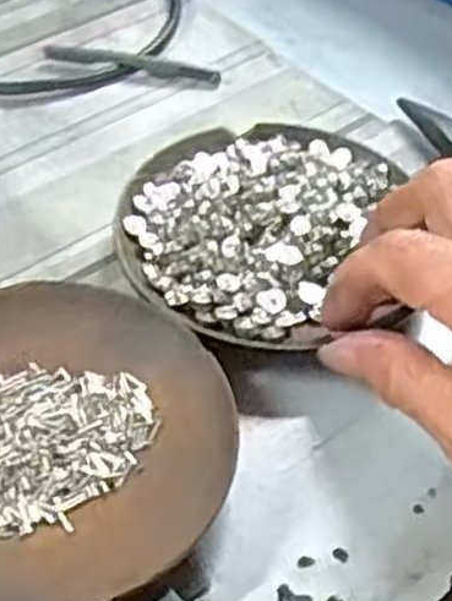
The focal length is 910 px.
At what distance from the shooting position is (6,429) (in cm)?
26.3

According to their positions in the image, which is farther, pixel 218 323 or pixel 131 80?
pixel 131 80

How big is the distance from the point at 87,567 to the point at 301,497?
70mm

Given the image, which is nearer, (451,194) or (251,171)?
(451,194)

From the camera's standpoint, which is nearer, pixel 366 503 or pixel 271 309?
pixel 366 503

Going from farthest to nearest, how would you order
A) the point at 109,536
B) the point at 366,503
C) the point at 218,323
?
the point at 218,323 → the point at 366,503 → the point at 109,536

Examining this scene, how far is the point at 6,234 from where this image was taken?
34.1 centimetres

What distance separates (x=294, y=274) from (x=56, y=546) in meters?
0.124

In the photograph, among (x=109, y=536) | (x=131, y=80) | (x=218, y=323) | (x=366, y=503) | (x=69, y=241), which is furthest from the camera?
(x=131, y=80)

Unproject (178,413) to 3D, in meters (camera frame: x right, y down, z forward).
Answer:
(-0.014, 0.034, 0.273)

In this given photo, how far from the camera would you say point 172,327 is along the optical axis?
289mm

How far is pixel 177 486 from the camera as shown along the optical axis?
0.254 meters

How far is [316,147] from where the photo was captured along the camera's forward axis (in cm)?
35.9

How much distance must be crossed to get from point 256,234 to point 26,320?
3.30 inches

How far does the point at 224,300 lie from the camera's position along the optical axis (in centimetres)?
30.1

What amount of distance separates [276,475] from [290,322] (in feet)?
0.174

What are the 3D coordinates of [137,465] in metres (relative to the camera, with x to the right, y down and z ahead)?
(-0.026, 0.048, 0.263)

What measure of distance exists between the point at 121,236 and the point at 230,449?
0.322 ft

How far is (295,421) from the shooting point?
0.946 ft

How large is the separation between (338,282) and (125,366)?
7.2 cm

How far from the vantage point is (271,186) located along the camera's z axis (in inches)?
13.14

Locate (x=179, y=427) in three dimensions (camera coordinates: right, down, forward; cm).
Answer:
(-1.4, 3.8, 26.9)

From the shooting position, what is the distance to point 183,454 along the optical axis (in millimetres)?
262
